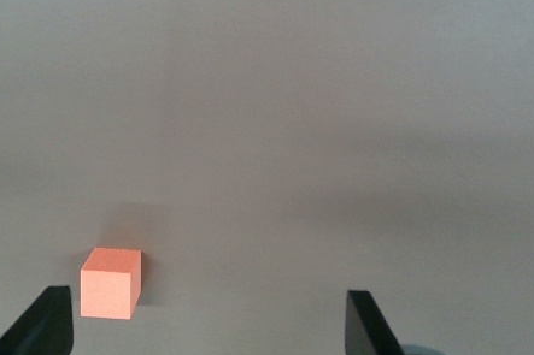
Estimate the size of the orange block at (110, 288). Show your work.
Physical size ~ 8.4 cm
Edge pixels: (109, 318), (112, 248)
Size in pixels = sqrt((112 - 109)**2 + (318 - 248)**2) = 70 px
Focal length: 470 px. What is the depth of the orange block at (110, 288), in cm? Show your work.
Depth = focal length * physical size / size in pixels = 470 * 8.4 / 70 = 56.4 cm
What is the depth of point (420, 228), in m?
0.60
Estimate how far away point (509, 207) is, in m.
0.59
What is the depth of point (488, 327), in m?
0.63
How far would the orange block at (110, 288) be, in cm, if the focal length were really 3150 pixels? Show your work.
Depth = focal length * physical size / size in pixels = 3150 * 8.4 / 70 = 378.0 cm
